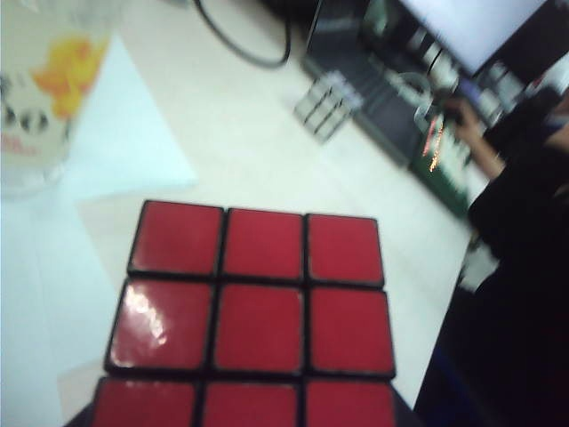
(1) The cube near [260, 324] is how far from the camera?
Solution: 81 mm.
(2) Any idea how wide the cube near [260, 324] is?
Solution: 17 mm.
